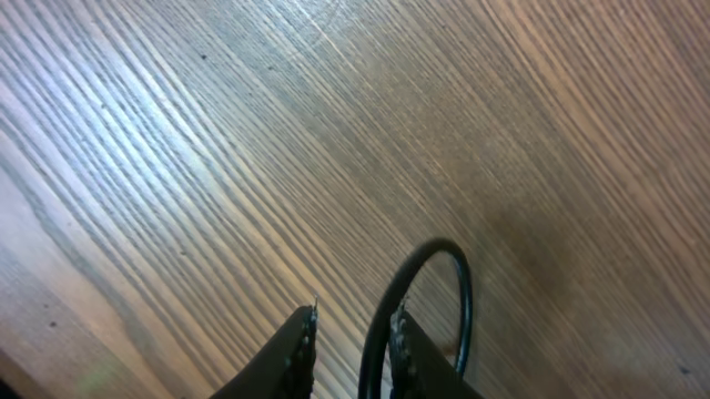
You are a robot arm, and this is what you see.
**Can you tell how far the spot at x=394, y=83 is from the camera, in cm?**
15.8 cm

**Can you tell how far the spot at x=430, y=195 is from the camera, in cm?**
16.9 cm

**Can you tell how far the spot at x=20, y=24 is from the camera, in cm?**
17.1 cm

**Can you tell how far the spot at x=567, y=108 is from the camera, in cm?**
15.3 cm

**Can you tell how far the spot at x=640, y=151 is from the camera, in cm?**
15.4 cm

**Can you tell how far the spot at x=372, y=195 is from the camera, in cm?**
17.2 cm

